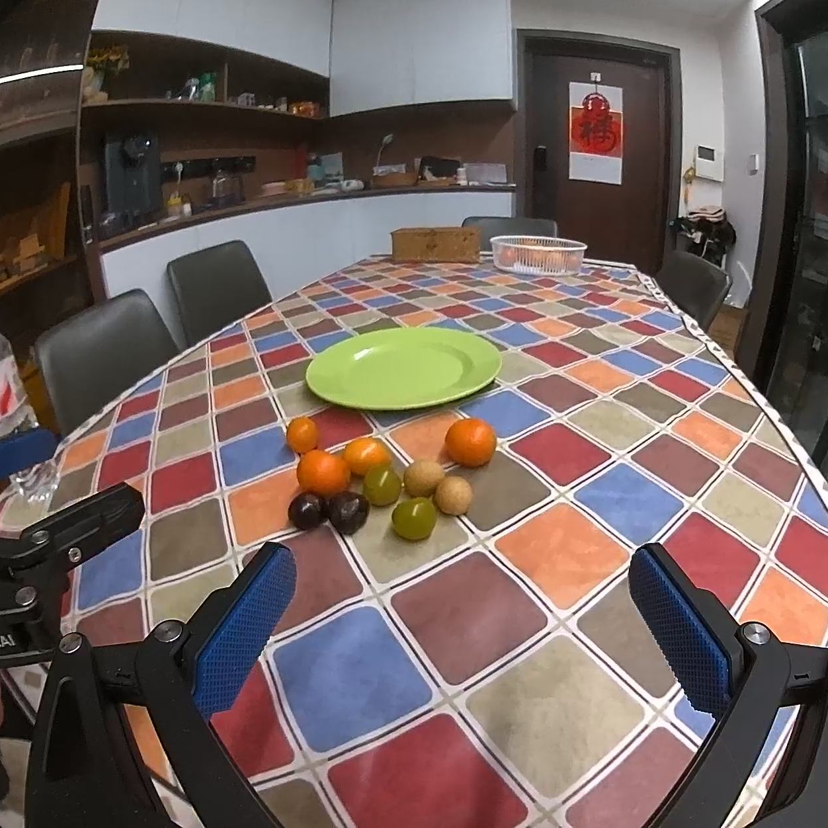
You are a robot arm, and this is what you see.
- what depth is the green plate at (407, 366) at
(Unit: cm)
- 47.5 cm
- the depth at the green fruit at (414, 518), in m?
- 0.247 m
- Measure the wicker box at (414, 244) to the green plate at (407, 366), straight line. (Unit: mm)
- 766 mm
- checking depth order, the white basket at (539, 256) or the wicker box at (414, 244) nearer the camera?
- the white basket
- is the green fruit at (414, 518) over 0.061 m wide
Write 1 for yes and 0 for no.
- 0
